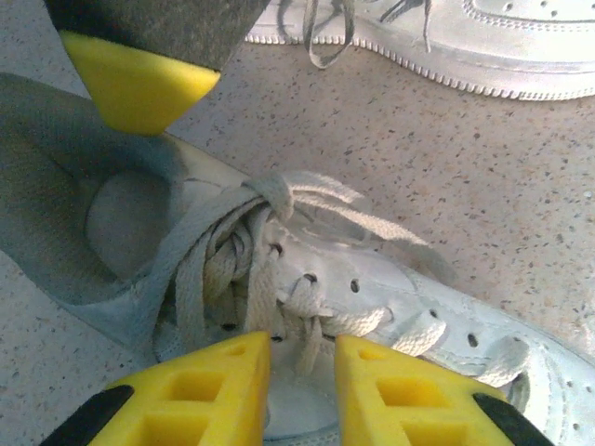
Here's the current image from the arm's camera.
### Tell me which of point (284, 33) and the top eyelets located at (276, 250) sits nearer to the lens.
The top eyelets located at (276, 250).

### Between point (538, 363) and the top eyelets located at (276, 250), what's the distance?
0.080 m.

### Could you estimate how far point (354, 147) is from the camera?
0.220 m.

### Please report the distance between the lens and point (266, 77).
0.253 m.

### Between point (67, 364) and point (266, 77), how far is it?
0.217 m.

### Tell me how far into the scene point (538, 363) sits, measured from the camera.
0.101 m.

